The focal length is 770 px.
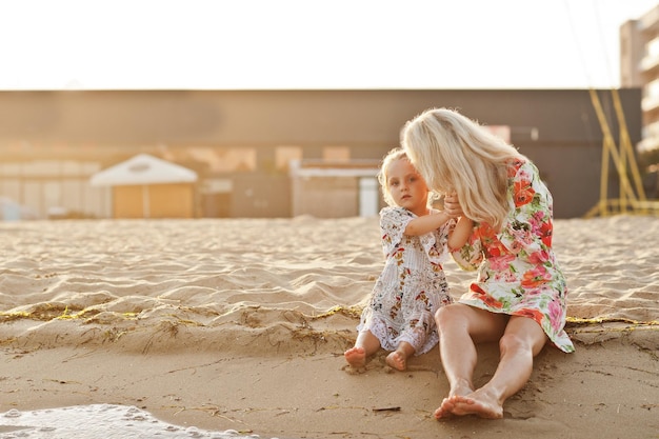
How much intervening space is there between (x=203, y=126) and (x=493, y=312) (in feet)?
69.9

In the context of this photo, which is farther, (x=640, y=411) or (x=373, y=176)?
(x=373, y=176)

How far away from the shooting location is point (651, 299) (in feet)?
12.4

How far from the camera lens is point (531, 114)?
76.1 ft

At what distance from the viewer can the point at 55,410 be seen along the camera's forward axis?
2568mm

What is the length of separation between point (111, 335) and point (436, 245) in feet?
4.62

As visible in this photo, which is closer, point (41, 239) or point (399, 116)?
point (41, 239)

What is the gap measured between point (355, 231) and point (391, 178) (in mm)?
6787

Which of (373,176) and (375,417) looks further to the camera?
(373,176)

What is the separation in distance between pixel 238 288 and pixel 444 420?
2074 mm

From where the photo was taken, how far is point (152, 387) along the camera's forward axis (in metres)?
2.78

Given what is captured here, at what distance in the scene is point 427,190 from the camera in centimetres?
296

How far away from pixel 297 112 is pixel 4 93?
8893mm

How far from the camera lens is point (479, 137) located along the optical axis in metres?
2.78

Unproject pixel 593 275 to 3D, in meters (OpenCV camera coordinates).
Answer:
(1.58, 0.33, 4.64)

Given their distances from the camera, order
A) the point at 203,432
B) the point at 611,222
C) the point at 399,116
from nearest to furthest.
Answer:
the point at 203,432, the point at 611,222, the point at 399,116

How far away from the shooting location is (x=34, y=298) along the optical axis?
411cm

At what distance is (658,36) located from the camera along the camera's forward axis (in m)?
36.1

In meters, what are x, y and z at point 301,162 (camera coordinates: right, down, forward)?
(-0.78, -1.60, 21.78)

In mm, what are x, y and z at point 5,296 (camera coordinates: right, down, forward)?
(-1721, 409, 4117)

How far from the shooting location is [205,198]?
21.3 metres

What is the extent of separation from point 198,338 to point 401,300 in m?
0.85

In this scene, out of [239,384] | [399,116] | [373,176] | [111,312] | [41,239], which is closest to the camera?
[239,384]
